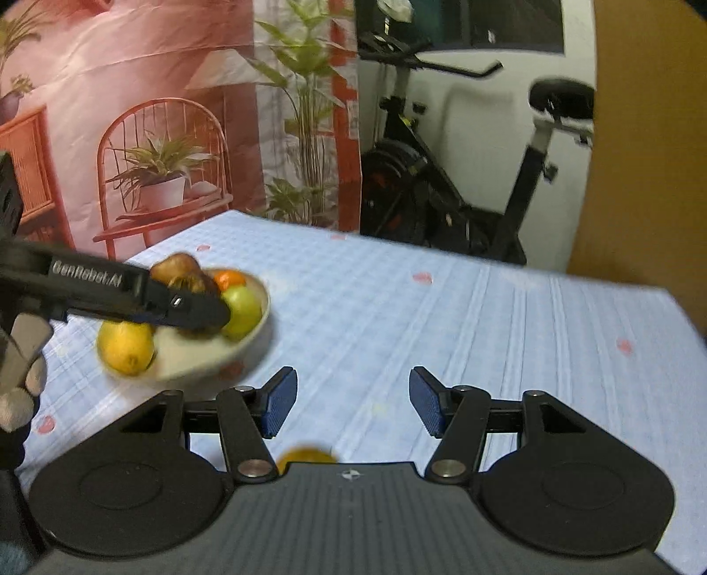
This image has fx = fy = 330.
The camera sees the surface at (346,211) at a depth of 50.1 in.
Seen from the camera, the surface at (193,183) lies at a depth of 35.4 in.
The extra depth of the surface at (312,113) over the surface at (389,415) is 31.1 in.
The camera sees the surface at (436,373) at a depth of 10.6 in.
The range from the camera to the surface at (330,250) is 19.2 in.
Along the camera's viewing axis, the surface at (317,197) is 46.1 in out.
